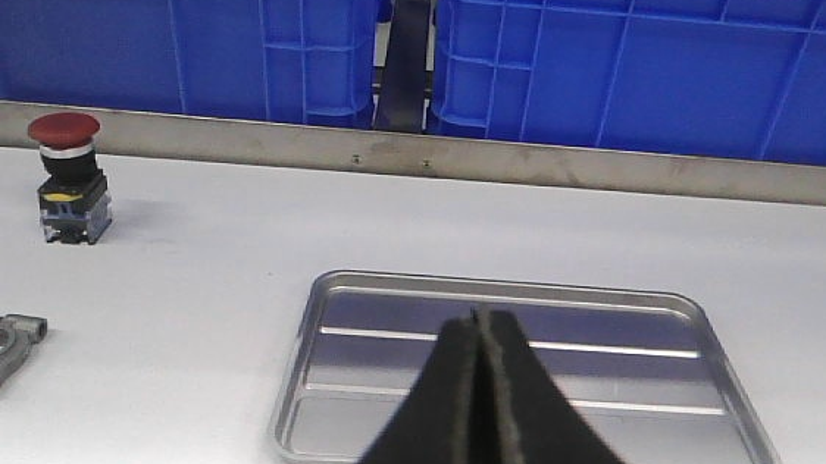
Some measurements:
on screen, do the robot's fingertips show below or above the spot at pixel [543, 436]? Above.
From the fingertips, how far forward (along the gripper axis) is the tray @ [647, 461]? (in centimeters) Roughly 17.5 cm.
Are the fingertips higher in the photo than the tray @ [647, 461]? Yes.
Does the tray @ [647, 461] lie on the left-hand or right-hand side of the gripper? Right.
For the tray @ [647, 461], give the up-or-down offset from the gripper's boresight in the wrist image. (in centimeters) Down 17.6 cm.
